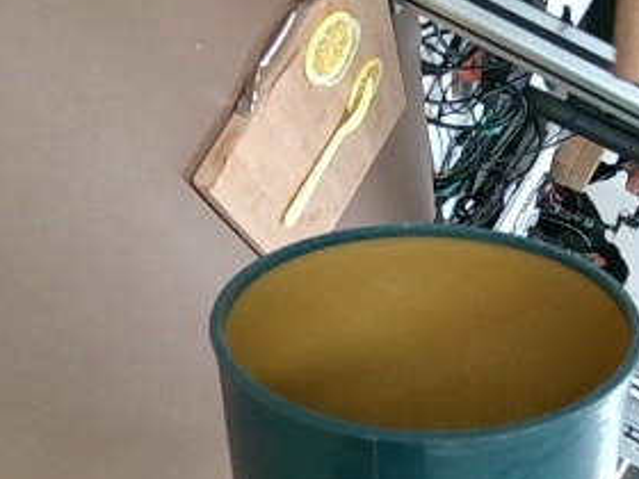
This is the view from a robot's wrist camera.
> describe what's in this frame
A teal container with a yellowish inside sits in front of a wooden board holding lemon slices and a yellow spoon-like utensil, with tangled cables off to the side.
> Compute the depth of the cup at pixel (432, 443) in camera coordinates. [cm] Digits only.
13.1
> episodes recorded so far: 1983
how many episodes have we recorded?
1983 episodes
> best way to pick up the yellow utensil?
Grip it across the middle of its handle and lift it straight up off whatever it's resting on.
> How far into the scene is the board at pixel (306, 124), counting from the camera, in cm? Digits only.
75.9
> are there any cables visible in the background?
yes, a tangle of them
